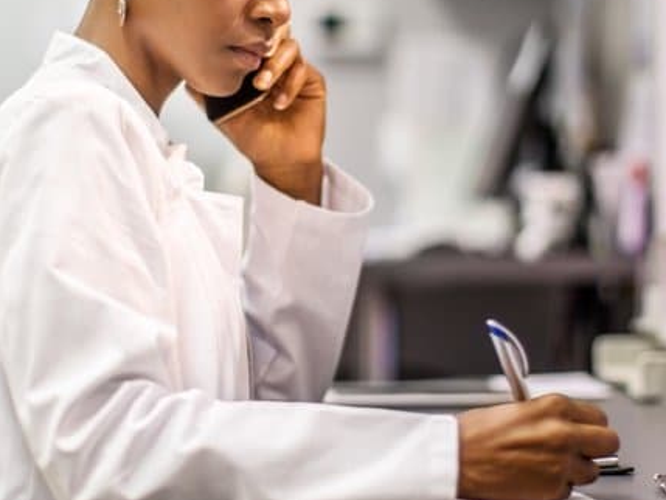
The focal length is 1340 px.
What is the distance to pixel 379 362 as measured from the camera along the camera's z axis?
122 inches

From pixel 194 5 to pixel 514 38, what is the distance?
118 inches

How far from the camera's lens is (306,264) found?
1.20 metres

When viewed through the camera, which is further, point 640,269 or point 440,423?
point 640,269

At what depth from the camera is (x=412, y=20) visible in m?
3.91

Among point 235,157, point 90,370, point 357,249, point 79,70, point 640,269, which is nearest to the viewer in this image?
point 90,370

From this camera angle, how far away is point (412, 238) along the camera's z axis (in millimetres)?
3448

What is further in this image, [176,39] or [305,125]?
[305,125]

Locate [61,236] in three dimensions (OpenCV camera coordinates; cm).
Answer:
(-17, -1, 83)

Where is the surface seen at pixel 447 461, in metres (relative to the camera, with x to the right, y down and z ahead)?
(0.07, 0.13, 0.82)

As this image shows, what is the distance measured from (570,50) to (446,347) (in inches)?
40.3

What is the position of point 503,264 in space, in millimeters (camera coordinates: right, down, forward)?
(369, 31, 2920)

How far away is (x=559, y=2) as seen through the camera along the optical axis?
12.6ft

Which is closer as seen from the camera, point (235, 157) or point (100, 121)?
point (100, 121)

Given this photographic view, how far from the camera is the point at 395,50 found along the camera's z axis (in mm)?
3901

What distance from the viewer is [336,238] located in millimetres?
1193

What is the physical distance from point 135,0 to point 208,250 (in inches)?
8.0

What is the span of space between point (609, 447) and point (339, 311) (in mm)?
394

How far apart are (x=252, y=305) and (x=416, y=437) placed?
39cm

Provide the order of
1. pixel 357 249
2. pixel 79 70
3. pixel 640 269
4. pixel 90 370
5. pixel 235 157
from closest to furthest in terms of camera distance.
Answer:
1. pixel 90 370
2. pixel 79 70
3. pixel 357 249
4. pixel 640 269
5. pixel 235 157

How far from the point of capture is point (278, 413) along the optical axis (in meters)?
0.81

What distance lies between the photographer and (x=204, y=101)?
1274 mm

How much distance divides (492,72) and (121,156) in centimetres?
311
